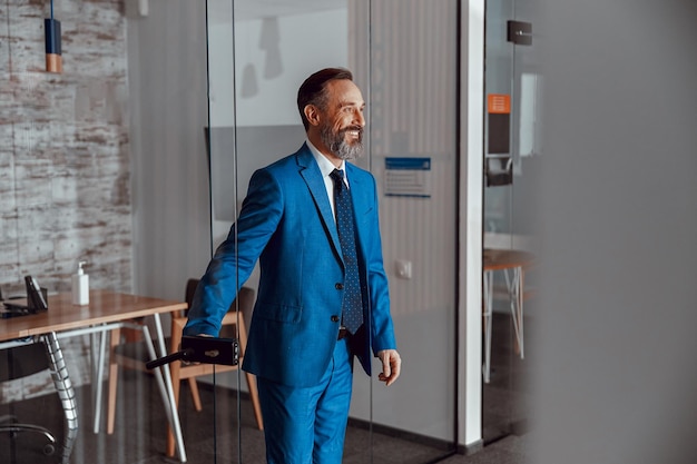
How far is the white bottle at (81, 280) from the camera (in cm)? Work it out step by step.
Opposite edges: (80, 261), (80, 305)
Physical size ≈ 13.4 cm
Size in pixels = 305 − 261 = 44 px
Focal length ≈ 780 px
Distance = focal length × physical size ÷ size in pixels = 780 × 13.4 ÷ 44 = 237.5 cm
